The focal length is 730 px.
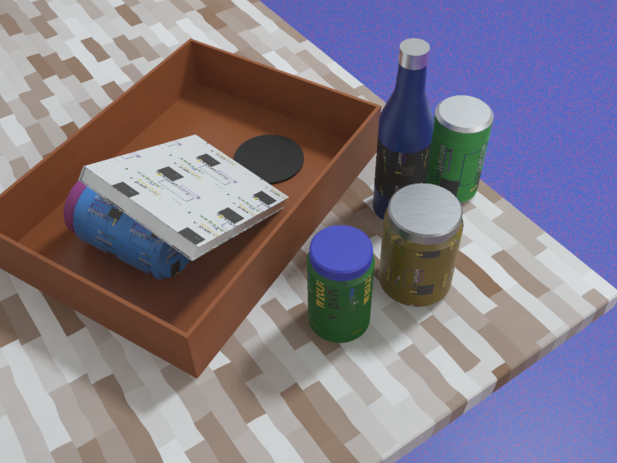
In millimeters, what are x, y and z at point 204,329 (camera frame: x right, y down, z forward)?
(-102, 96, 714)

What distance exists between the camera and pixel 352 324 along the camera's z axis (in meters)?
0.743

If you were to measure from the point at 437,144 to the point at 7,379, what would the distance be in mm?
533

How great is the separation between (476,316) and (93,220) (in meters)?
0.431

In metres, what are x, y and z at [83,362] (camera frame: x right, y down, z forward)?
(-0.234, 0.137, 0.759)

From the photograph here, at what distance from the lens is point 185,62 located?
1.023 m

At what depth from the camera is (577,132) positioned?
6.655 feet

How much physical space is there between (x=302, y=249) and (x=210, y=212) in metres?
0.138

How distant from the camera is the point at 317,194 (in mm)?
839

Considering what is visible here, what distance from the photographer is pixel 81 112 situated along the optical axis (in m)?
1.031

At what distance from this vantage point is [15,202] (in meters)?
0.840

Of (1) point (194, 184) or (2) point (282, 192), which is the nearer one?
(1) point (194, 184)

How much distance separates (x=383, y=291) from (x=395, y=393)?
128mm

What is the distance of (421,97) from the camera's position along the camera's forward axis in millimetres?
762

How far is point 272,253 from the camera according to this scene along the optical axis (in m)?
0.790

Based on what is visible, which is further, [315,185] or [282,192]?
[282,192]

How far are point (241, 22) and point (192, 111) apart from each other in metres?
0.236

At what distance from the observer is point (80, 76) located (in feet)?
3.568

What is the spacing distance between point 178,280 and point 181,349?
0.420ft

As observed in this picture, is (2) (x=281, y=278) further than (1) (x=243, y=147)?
No

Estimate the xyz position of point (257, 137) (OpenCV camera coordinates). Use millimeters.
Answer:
(-68, -127, 980)
